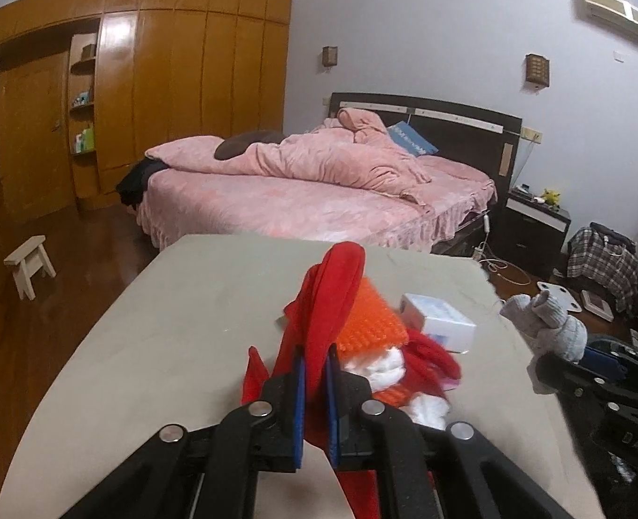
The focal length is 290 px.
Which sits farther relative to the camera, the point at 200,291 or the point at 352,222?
the point at 352,222

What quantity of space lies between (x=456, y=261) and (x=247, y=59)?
3382mm

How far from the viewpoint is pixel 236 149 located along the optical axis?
125.5cm

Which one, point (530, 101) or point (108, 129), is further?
point (108, 129)

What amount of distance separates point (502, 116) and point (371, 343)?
233.3cm

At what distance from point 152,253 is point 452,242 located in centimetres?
169.5

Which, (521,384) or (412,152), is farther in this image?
(412,152)

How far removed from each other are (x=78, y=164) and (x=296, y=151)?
257.5 cm

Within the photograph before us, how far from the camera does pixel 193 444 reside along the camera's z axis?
61 millimetres

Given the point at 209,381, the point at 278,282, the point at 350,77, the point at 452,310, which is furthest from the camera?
the point at 350,77

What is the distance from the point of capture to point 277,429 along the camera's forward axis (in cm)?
7.1

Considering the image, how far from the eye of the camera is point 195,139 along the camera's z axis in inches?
62.91

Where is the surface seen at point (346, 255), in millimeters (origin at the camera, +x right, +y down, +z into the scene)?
(13, -2, 131)

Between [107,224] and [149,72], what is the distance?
5.085ft

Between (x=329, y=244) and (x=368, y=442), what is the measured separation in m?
0.461

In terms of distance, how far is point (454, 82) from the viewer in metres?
1.881

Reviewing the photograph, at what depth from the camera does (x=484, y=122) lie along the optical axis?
70.53 inches

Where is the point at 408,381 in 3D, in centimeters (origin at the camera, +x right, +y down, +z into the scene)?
(7.7, 10.3, 22.2)

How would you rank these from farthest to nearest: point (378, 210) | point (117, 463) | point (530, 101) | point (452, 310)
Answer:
point (530, 101) → point (378, 210) → point (452, 310) → point (117, 463)

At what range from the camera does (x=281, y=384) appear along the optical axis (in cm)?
9.1

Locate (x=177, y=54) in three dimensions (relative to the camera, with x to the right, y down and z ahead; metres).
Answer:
(-1.416, -2.127, 2.131)

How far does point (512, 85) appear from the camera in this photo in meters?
1.545

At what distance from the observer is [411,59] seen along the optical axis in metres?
2.056
